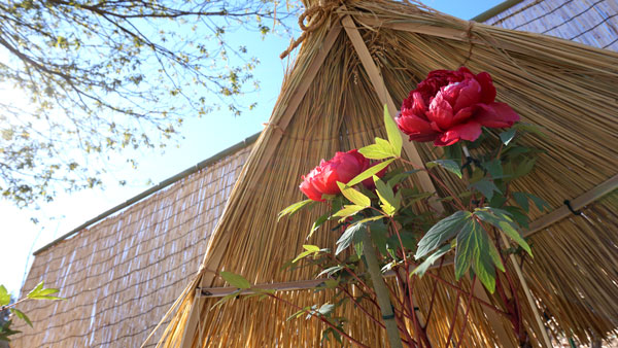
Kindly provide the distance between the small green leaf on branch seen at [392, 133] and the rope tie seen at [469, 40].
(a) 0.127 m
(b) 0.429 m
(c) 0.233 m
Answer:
b
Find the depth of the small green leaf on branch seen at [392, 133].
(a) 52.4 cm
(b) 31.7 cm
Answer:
a
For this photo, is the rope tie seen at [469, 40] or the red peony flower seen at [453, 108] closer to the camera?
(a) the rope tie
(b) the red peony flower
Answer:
b
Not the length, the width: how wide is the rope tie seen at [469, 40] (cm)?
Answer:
0.9 cm
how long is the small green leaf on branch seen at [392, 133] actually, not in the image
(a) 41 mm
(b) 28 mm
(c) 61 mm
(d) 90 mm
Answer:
c
